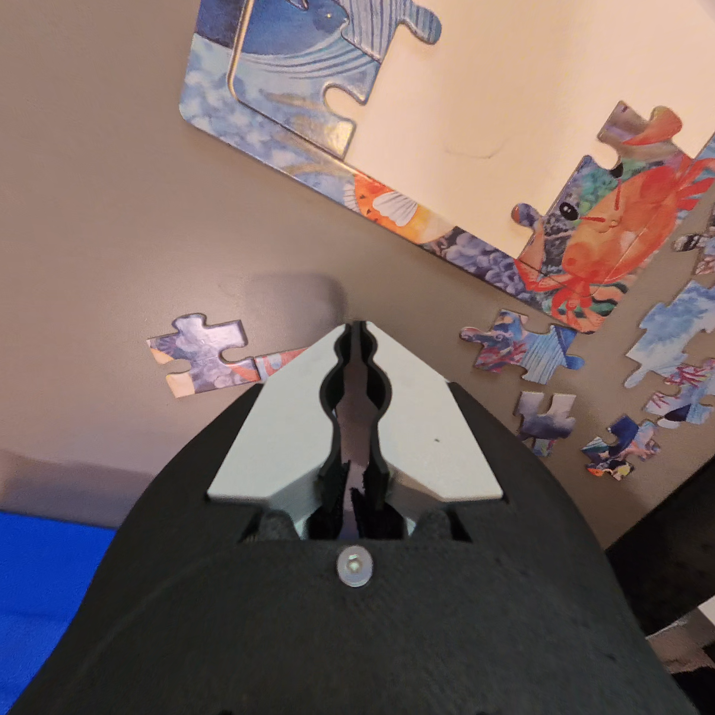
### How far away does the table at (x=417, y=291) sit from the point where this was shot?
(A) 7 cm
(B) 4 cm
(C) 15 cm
(C) 15 cm

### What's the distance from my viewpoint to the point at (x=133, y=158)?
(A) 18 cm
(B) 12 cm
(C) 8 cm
(B) 12 cm

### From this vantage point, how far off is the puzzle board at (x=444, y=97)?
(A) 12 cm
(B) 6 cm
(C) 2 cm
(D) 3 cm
(A) 12 cm

